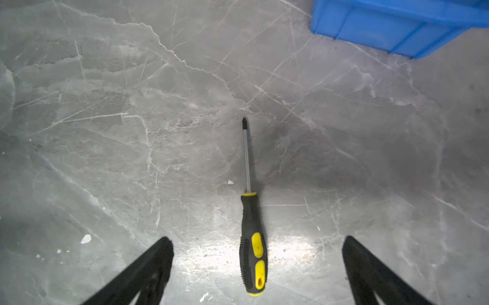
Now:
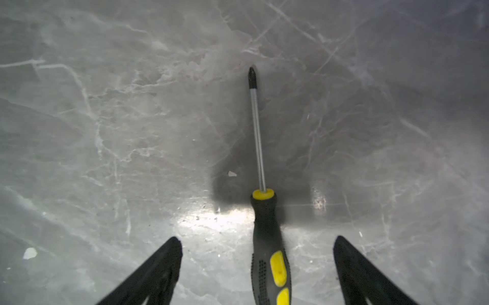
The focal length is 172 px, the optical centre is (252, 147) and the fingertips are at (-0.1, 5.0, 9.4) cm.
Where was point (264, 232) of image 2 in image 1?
[249, 218]
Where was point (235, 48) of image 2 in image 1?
[236, 107]
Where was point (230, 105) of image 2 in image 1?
[231, 139]
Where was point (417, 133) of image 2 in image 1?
[347, 157]
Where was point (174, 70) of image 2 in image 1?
[200, 119]
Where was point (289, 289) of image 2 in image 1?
[265, 261]
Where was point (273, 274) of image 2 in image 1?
[253, 248]
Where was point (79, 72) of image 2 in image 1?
[146, 119]
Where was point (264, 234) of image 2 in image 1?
[249, 220]
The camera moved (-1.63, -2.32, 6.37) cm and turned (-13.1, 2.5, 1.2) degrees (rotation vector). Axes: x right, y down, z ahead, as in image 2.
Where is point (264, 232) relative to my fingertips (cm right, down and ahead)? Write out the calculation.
Same point in image 1: (249, 218)
Lens distortion: small
Without the rotation = (249, 218) rotated by (13.1, -2.5, -1.2) degrees = (243, 175)
Shift in y = 175 - 232 = -57 px
Pixels from centre = 175 - 147 = 28 px
Depth = (focal length * move down - pixels from centre * move ahead) / shift = (172 * (-2.32) - 28 * 6.37) / (-57) = (-399.04 - 178.36) / (-57) = -577.4 / (-57) = 10.1 cm
Right of the camera ≈ 0.7 cm
Down from the camera ≈ 4.7 cm
From the fingertips = (right, down, depth) - fingertips = (0.7, 4.7, 10.1) - (-0.1, 5.0, 9.4) = (0.8, -0.3, 0.7) cm
If I closed now, would that point be between the fingertips? maybe
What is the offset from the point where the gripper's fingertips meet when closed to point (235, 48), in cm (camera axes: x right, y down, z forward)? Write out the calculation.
Same point in image 1: (236, 107)
Lens distortion: small, but non-square pixels can throw off triangulation
Estimated depth ≈ 10.2 cm
Right of the camera ≈ -1.0 cm
Down from the camera ≈ -5.5 cm
From the fingertips = (right, down, depth) - fingertips = (-1.0, -5.5, 10.2) - (-0.1, 5.0, 9.4) = (-0.9, -10.5, 0.8) cm
If I closed now, would that point be between the fingertips? no
